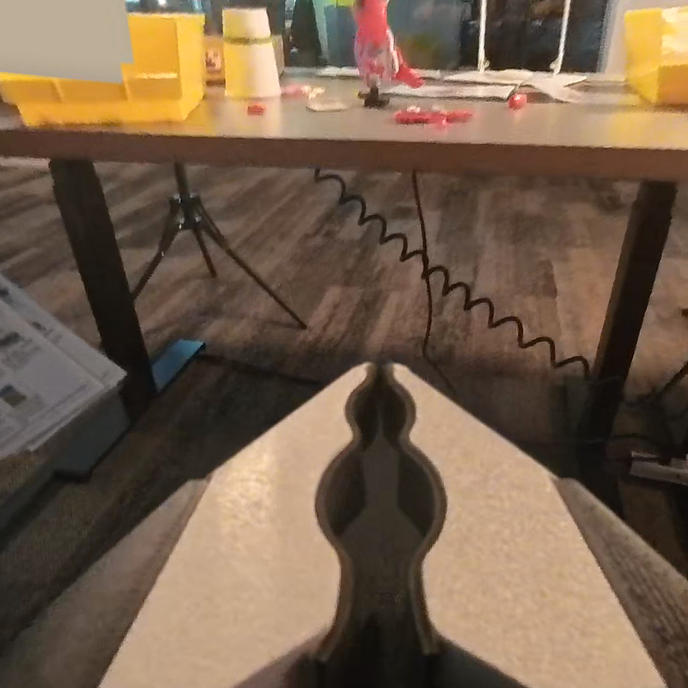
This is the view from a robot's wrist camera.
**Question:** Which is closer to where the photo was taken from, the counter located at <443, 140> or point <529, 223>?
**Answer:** counter located at <443, 140>

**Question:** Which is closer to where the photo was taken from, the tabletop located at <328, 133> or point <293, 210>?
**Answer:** tabletop located at <328, 133>

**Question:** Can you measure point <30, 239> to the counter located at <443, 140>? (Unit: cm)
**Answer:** 246.2

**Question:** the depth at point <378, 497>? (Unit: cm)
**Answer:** 113.9

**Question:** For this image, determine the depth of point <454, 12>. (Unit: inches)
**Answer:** 213.1

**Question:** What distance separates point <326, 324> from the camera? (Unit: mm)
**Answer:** 1830

